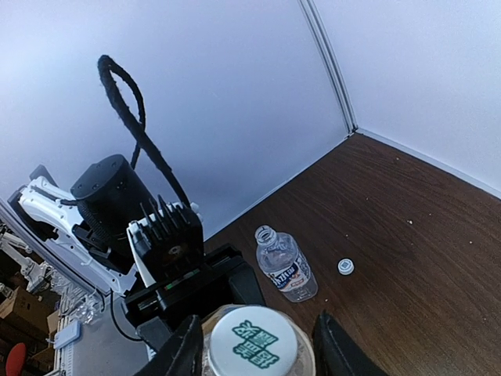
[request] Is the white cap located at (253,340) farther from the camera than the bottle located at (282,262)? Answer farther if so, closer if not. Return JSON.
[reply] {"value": "closer"}
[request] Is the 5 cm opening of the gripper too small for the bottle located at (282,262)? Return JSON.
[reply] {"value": true}
